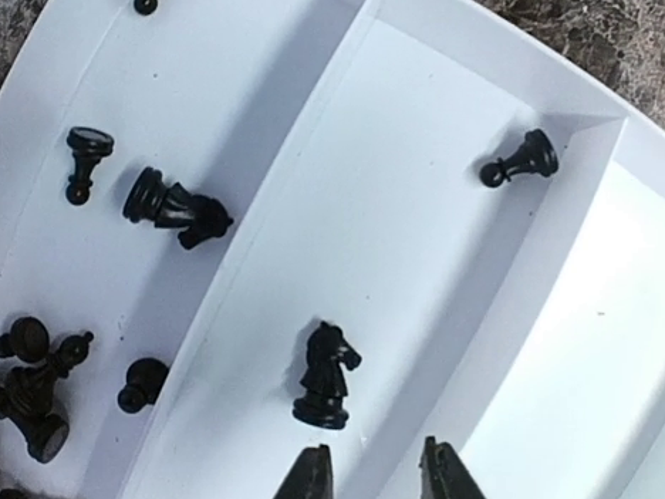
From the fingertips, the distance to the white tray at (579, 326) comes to 0.098 meters.
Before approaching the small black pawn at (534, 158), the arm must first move 0.050 meters right and 0.041 meters up.
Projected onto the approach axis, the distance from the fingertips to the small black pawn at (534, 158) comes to 0.078 meters.
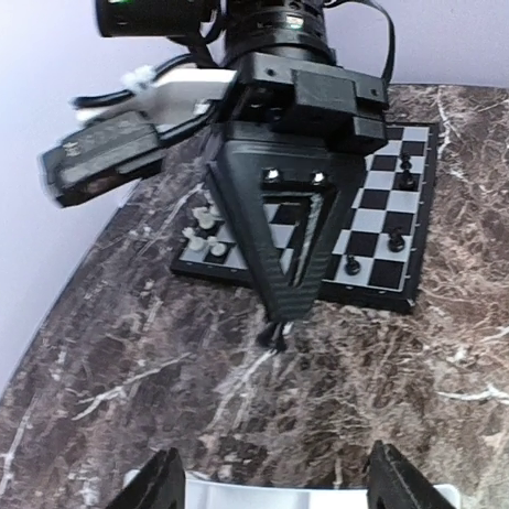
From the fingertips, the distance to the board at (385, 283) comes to 0.267 meters.
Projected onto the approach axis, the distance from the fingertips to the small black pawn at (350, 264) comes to 0.257 meters.
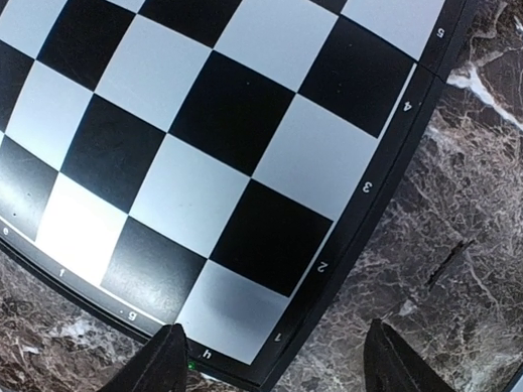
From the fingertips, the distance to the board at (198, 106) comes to 0.078 meters.
